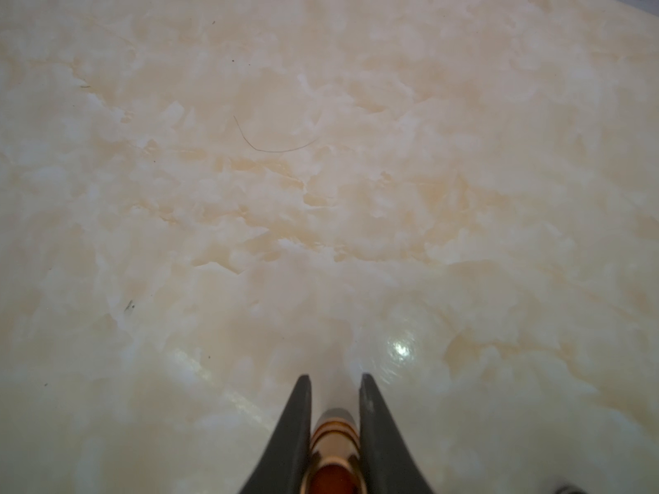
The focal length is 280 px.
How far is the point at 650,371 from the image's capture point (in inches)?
5.33

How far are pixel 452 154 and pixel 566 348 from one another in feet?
0.371

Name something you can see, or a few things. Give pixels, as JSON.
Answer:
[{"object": "lipstick", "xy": [336, 432]}]

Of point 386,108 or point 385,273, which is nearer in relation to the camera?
point 385,273

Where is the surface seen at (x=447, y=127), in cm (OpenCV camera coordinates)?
(7.4, -7.0, 16.9)

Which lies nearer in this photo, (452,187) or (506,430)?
(506,430)

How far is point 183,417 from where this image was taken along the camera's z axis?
0.138 m

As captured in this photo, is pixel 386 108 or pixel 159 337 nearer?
pixel 159 337

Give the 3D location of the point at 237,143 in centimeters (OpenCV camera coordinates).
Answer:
(-5.6, -6.0, 17.0)

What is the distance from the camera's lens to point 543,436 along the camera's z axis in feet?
0.429

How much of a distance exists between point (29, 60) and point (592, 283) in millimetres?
377

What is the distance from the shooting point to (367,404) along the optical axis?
0.084m

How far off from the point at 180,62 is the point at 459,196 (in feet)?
0.655

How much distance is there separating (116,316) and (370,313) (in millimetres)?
134

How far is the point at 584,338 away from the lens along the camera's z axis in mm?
140

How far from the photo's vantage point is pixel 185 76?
0.182 m

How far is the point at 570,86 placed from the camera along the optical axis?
0.173 metres

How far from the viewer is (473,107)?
172mm
